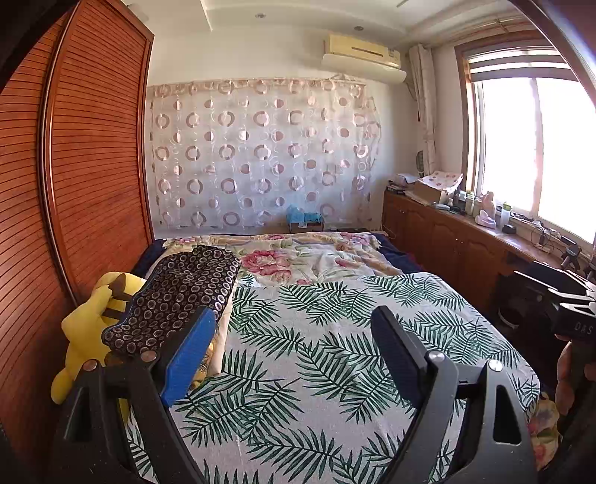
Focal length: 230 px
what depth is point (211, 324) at 0.104m
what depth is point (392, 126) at 1.925m
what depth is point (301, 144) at 1.903m
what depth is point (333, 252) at 1.283m
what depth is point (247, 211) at 2.059m
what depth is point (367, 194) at 2.163m
